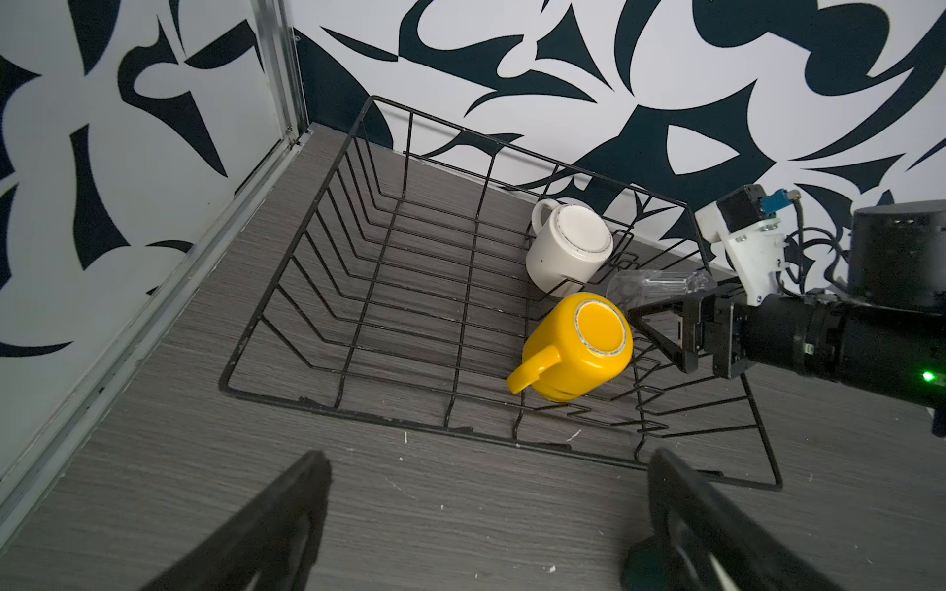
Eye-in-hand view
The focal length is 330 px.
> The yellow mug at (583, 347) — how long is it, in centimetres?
11.0 cm or so.
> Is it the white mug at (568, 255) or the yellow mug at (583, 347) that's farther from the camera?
The farther one is the white mug.
